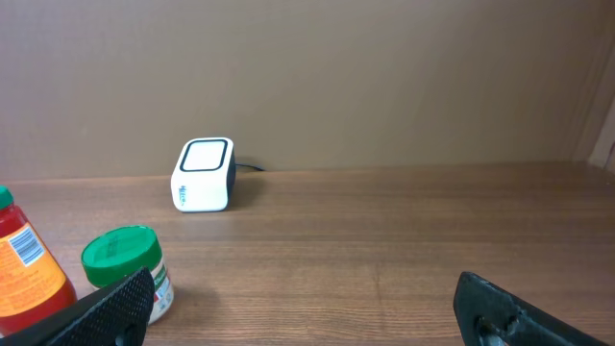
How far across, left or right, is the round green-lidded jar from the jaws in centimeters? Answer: left: 16.8 centimeters
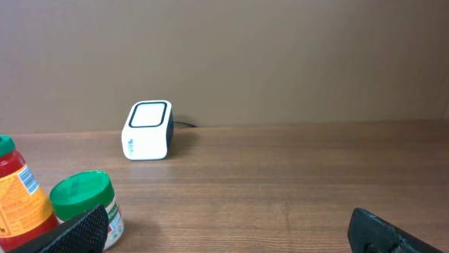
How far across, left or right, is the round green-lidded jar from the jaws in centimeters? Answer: left: 16.8 centimeters
